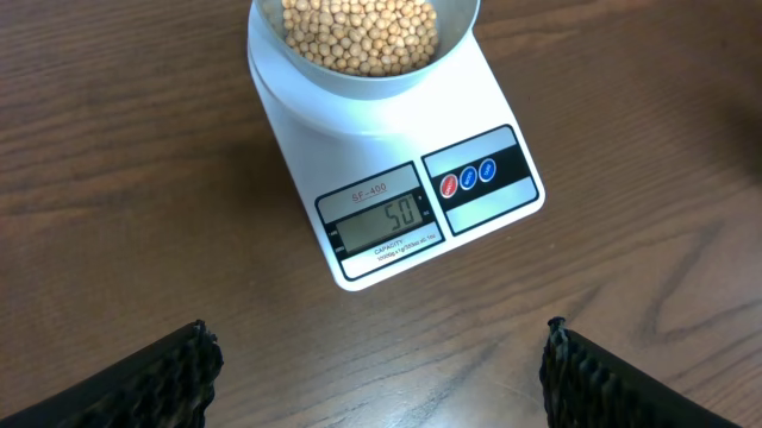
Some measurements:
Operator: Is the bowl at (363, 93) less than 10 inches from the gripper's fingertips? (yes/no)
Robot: Yes
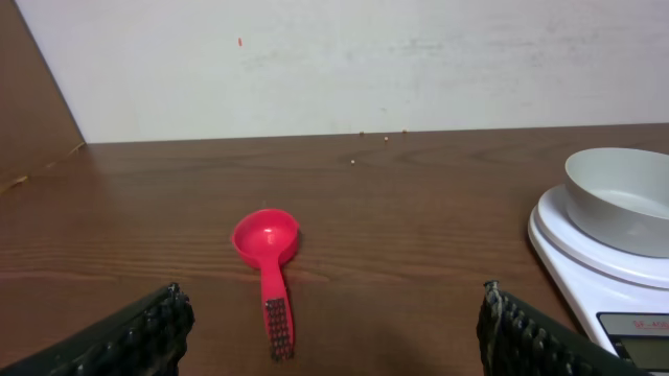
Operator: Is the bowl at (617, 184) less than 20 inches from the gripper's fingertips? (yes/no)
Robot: Yes
